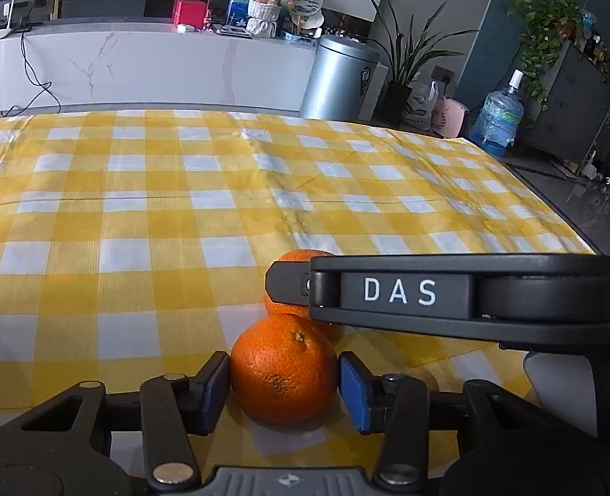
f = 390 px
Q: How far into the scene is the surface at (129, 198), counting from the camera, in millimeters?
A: 246 millimeters
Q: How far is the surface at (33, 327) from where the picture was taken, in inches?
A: 5.9 inches
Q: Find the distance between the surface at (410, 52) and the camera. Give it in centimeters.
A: 176.9 centimeters
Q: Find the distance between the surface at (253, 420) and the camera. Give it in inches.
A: 6.0 inches
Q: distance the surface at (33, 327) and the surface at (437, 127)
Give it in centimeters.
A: 221.0 centimeters
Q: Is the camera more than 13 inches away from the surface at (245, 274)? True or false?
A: false
